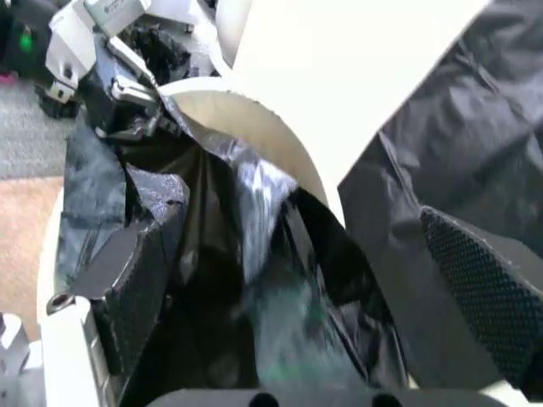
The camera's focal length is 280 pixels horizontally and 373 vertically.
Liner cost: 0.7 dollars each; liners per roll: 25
Which is closest to the camera between pixel (523, 32) and pixel (380, 142)? Reply in plain English.

Out of pixel (523, 32) and pixel (380, 142), closest to the camera is pixel (523, 32).

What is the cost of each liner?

0.7 dollars

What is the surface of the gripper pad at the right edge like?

It is covered in a fine, regular pattern of small bumps or dots.

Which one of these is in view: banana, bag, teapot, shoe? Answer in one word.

Bag

Quick one: depth of the bin at (271, 135)? [inches] Reply in plain English.

In this image, the depth of the bin at (271, 135) is roughly 11.4 inches.

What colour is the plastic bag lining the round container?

Black

